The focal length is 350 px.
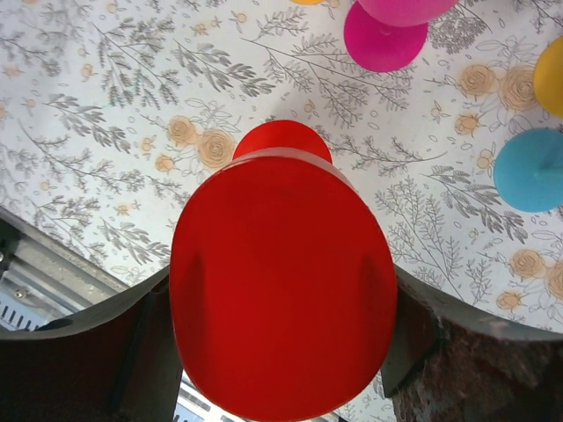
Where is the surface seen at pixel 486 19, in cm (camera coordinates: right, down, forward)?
(17.8, -17.2, 30.0)

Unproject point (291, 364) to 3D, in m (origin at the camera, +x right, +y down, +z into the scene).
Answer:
(0.002, 0.044, 0.100)

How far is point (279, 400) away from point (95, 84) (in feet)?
1.228

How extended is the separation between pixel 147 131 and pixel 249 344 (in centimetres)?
31.2

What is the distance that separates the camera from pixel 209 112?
1.126 ft

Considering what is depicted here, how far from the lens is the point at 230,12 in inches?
12.92

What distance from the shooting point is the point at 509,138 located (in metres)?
0.309

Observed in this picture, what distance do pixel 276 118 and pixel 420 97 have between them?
135 mm

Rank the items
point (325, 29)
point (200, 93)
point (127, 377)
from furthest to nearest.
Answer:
point (200, 93) → point (325, 29) → point (127, 377)

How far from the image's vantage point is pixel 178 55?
1.117 ft

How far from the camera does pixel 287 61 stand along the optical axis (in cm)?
32.7

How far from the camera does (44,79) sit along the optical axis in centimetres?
36.3

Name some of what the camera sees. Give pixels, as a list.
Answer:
- red wine glass (281,290)

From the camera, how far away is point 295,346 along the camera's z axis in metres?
0.100

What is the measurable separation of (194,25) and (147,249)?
0.234 meters

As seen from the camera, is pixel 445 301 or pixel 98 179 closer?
pixel 445 301

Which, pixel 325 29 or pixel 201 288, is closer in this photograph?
pixel 201 288

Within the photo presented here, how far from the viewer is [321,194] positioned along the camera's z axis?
92 mm
